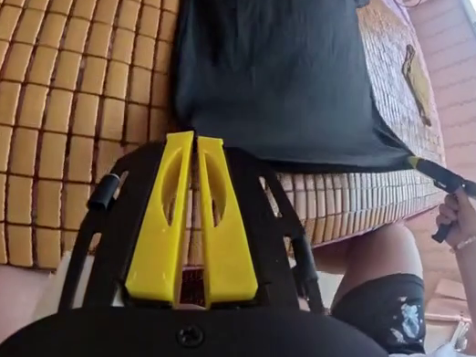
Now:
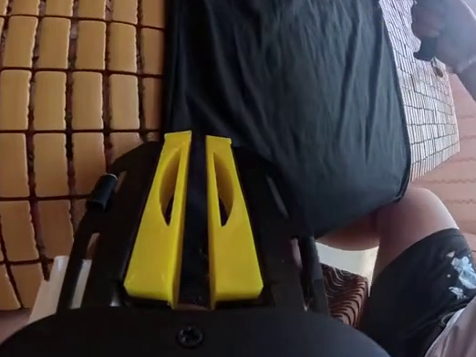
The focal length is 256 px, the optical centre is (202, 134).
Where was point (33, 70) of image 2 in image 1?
[50, 88]
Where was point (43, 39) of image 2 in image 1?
[61, 66]
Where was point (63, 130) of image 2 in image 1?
[67, 134]
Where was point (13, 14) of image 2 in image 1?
[40, 44]
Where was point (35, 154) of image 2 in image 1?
[43, 147]
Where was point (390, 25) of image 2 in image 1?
[374, 75]
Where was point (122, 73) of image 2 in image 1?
[114, 99]
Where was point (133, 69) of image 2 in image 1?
[123, 97]
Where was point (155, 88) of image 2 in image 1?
[137, 112]
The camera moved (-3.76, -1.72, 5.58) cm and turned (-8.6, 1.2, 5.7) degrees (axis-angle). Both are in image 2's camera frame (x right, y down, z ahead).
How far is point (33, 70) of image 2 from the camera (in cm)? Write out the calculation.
Same point in image 1: (50, 88)
Lens distortion: too large to triangulate
Depth by eye ~ 14.4 cm
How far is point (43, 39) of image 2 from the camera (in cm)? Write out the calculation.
Same point in image 1: (61, 66)
Lens distortion: too large to triangulate
Depth by eye ~ 14.8 cm
